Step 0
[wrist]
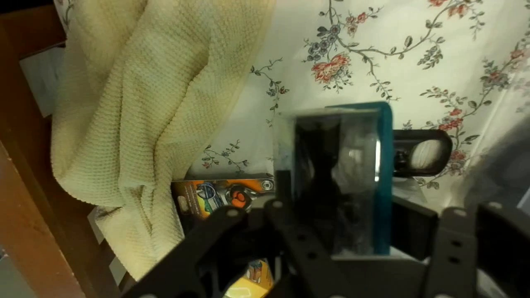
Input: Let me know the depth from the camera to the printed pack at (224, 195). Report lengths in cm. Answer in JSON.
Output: {"answer_cm": 38.3}
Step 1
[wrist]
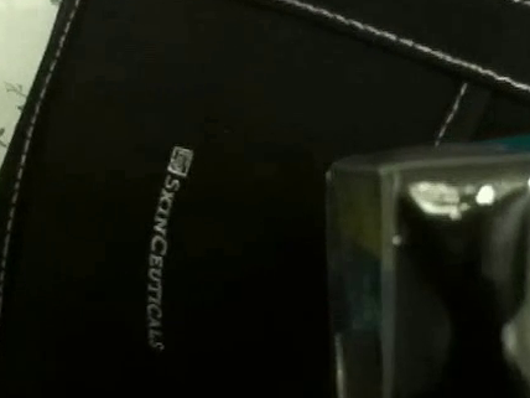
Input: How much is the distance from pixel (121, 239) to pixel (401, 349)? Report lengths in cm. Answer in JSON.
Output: {"answer_cm": 24.0}
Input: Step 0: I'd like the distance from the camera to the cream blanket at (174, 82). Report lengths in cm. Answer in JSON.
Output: {"answer_cm": 28.2}
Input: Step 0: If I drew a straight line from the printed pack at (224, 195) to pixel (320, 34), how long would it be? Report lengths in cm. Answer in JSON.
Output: {"answer_cm": 21.8}
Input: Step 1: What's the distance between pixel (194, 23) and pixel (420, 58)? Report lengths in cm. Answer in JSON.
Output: {"answer_cm": 9.1}
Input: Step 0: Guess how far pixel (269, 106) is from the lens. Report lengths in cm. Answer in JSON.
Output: {"answer_cm": 32.8}
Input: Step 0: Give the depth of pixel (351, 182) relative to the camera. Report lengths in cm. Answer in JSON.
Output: {"answer_cm": 13.4}
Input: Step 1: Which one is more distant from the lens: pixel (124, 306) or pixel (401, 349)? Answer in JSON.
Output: {"answer": "pixel (124, 306)"}
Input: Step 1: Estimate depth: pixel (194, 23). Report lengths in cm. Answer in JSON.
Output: {"answer_cm": 34.2}
